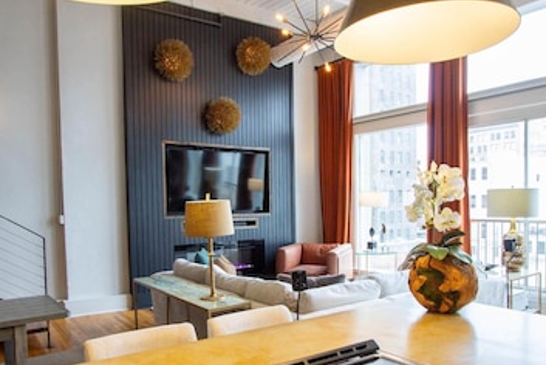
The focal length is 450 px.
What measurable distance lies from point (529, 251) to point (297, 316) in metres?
3.57

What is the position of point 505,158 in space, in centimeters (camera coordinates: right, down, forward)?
(269, -26, 525)

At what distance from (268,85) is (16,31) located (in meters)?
3.40

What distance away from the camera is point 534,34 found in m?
5.05

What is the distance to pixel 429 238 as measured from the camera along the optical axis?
517 centimetres

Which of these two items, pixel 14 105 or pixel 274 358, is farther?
pixel 14 105

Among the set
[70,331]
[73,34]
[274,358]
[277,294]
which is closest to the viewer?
[274,358]

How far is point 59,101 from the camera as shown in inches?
219

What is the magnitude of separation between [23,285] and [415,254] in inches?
199

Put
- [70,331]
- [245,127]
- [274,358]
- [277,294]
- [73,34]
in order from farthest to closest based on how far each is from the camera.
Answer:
1. [245,127]
2. [73,34]
3. [70,331]
4. [277,294]
5. [274,358]

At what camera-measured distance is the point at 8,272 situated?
520 cm

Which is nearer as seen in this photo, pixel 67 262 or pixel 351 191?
pixel 67 262

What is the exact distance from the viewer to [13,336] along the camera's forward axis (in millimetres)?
2579

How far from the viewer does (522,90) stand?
4.94 metres

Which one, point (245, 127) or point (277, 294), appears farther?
point (245, 127)

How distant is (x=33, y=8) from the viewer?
559 centimetres

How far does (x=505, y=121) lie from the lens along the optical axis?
507cm

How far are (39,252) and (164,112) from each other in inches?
94.2

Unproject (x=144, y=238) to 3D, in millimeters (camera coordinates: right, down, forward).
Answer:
(-1693, 763, 5845)

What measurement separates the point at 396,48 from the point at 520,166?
419 centimetres

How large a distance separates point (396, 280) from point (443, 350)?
2105 millimetres

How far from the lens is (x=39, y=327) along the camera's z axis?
4.77m

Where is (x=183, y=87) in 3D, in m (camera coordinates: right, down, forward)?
(-1.23, -1.27, 6.31)
